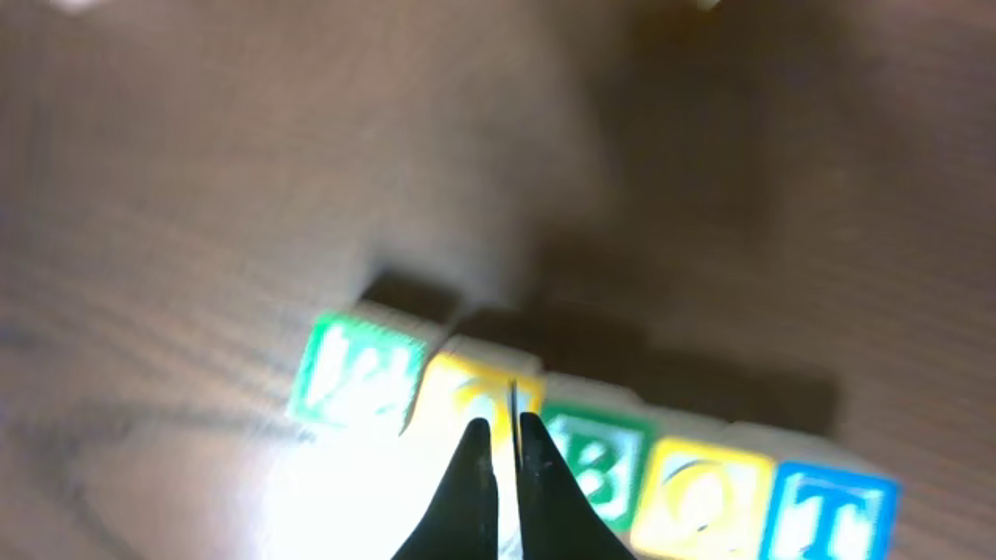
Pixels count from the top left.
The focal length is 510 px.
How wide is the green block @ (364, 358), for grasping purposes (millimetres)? 31
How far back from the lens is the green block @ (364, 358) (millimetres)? 130
